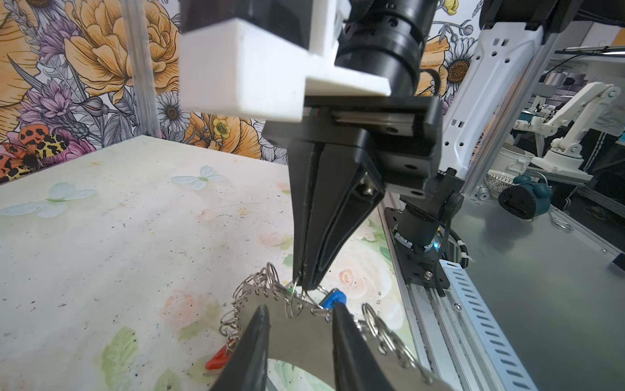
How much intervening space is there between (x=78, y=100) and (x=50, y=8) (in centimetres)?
17.0

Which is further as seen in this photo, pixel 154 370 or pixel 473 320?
pixel 473 320

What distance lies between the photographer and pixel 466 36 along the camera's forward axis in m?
0.55

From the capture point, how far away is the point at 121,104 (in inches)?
24.55

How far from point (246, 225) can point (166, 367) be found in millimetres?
222

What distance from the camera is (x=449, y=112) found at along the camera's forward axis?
1.150ft

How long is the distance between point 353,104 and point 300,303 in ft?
0.34

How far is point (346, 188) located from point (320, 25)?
0.07 meters

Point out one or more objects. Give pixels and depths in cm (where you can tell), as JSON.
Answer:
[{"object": "flat grey hoop", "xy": [302, 338]}, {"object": "slotted metal rail", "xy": [477, 309], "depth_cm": 35.1}, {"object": "blue tag", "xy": [333, 298]}]

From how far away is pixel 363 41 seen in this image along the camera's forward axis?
0.13m

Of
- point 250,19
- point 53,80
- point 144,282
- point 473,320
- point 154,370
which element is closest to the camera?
point 250,19

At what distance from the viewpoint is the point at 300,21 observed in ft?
0.20

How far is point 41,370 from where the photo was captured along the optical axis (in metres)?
0.20

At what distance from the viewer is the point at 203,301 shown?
0.28m

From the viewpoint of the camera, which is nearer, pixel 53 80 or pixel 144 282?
pixel 144 282

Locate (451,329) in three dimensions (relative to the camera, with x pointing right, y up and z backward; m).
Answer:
(0.182, -0.165, -0.316)

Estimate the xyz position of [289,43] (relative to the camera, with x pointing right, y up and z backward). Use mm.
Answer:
(-7, 39, -61)

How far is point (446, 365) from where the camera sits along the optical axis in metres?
0.28
